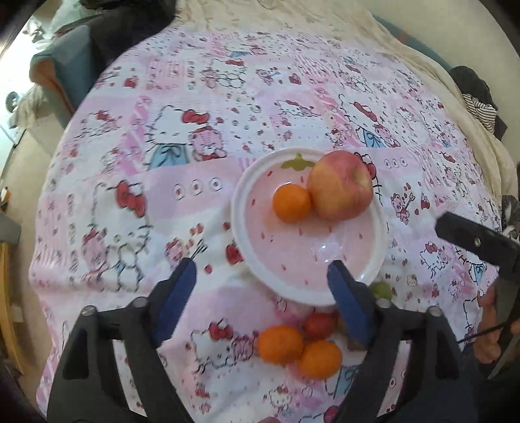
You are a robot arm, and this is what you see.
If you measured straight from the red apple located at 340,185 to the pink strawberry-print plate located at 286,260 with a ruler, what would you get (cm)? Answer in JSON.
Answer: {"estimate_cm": 9.9}
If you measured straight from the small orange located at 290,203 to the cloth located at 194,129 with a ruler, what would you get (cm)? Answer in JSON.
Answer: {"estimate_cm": 16.4}
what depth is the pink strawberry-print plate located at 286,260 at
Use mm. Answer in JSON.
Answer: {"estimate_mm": 217}
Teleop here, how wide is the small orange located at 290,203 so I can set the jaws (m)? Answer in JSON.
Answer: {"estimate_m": 0.043}
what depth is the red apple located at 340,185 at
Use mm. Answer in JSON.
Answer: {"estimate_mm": 191}
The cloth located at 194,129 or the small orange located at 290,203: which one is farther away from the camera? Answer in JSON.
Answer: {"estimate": "cloth"}
